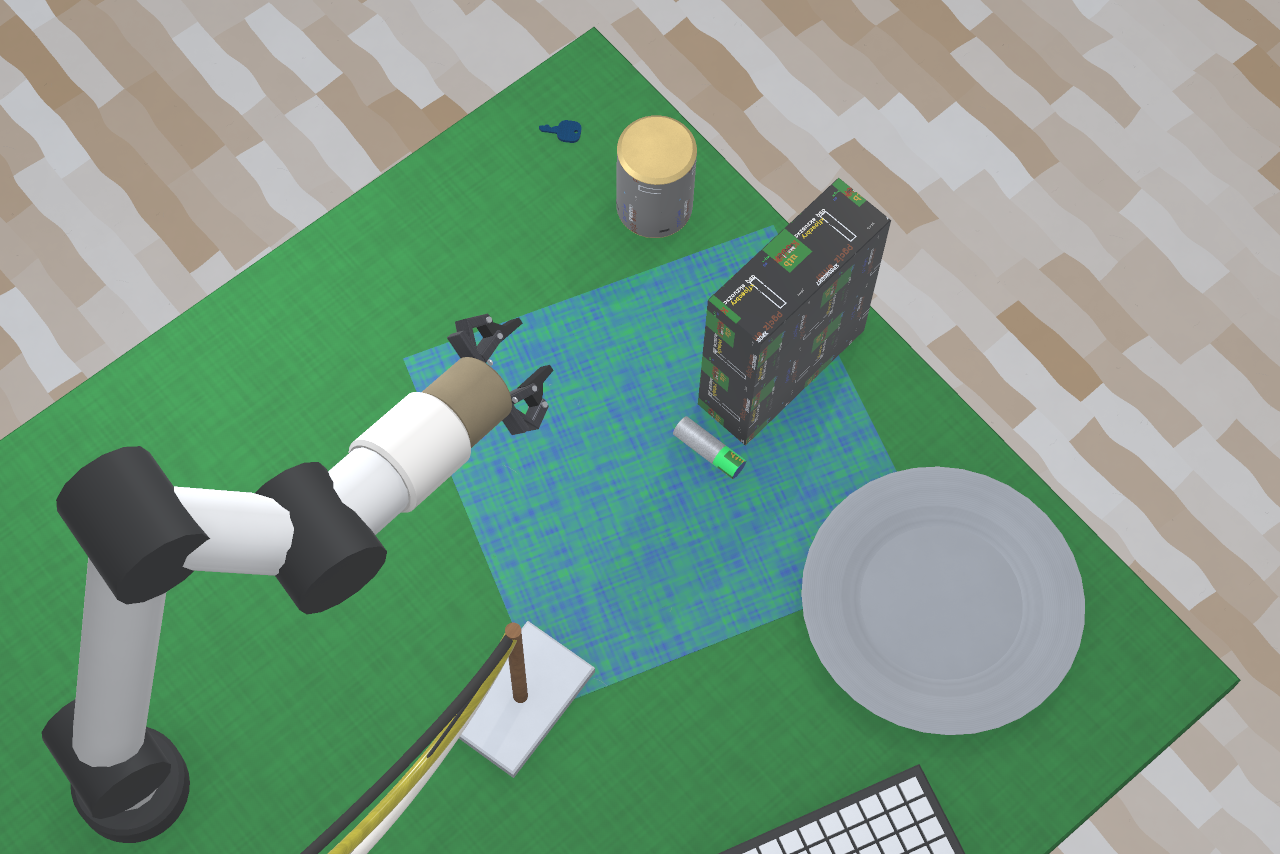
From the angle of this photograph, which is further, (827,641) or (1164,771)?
(1164,771)

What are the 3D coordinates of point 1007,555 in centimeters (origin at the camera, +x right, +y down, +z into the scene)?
(33.1, 11.6, 197.9)

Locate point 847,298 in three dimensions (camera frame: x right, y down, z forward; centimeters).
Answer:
(18.4, -11.4, 194.6)

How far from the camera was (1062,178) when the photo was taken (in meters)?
3.117

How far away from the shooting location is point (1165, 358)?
3004 millimetres

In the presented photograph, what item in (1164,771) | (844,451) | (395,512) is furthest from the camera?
(1164,771)

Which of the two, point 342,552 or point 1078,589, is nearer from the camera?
point 342,552

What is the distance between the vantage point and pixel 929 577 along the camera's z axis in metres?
1.970

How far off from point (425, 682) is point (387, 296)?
1.260 ft

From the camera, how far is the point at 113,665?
159.6 centimetres

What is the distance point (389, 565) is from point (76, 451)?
1.022 ft

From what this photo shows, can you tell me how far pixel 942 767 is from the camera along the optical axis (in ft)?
6.249

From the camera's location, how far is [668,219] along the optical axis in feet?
6.820

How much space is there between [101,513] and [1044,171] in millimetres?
1956

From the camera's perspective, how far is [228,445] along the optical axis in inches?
79.40

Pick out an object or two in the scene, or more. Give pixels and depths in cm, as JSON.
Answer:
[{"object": "box", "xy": [791, 310], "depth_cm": 184.3}, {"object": "key", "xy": [564, 131], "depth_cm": 215.5}]

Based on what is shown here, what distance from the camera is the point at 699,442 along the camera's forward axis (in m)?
2.003

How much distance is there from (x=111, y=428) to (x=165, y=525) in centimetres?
59.8
